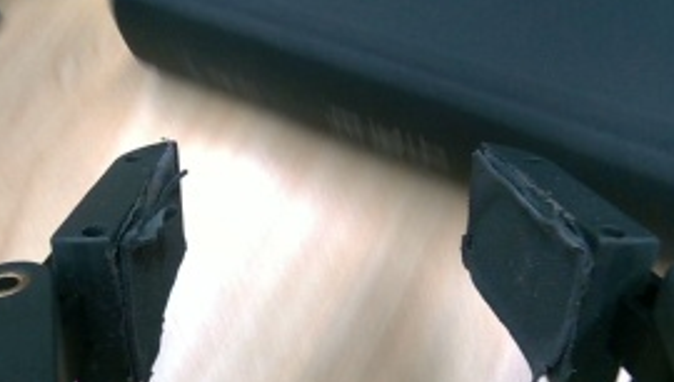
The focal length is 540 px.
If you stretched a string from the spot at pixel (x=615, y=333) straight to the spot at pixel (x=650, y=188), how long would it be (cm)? 4.9
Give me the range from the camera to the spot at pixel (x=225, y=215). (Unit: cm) 15.7
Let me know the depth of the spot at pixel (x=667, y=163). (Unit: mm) 113
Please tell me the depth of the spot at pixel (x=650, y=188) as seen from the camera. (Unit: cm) 11.6
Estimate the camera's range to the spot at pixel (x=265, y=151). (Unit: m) 0.166
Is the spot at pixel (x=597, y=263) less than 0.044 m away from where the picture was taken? no
